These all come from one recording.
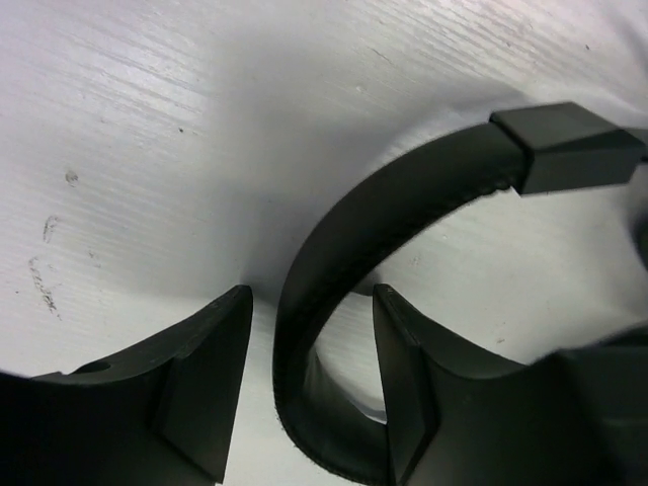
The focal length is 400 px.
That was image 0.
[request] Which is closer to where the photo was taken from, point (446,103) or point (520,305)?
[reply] point (446,103)
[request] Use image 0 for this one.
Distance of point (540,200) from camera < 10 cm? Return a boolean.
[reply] False
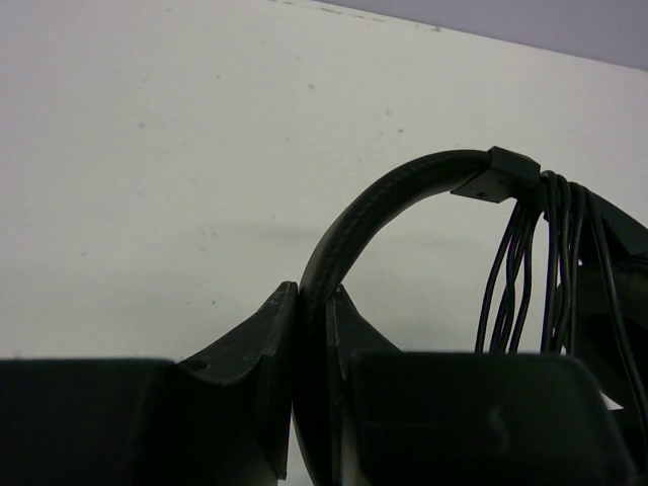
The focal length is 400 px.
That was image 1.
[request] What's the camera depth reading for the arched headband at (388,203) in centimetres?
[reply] 13.5
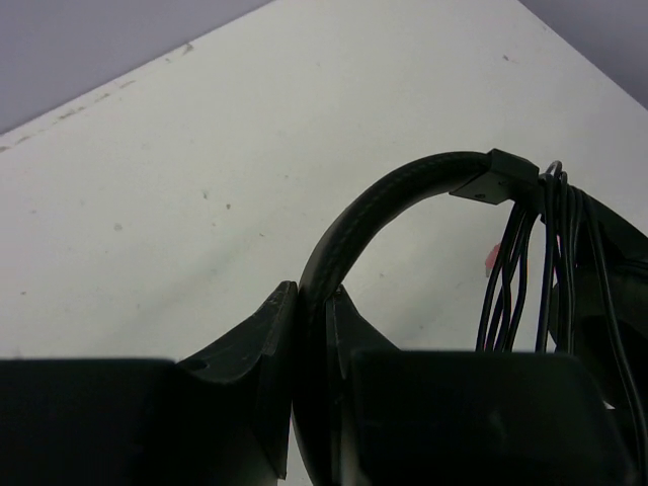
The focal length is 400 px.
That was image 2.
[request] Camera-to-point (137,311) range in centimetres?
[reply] 36.0
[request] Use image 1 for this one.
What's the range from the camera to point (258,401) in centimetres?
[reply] 6.9
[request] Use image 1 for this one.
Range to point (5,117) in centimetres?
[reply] 32.1
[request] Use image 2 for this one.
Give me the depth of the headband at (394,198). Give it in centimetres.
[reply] 13.8
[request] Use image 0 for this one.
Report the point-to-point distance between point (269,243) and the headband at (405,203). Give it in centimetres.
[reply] 5.4
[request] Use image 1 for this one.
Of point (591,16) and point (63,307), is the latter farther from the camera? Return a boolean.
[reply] False
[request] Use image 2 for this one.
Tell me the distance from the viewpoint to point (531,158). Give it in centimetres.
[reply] 48.0
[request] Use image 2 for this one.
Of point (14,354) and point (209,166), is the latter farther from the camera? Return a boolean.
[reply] True
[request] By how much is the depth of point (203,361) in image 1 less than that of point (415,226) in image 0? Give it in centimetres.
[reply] 2.5
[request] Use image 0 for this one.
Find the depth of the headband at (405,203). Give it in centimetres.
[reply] 10.2
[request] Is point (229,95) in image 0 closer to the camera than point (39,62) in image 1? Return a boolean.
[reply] True
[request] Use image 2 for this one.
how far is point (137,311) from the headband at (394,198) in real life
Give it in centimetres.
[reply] 30.7
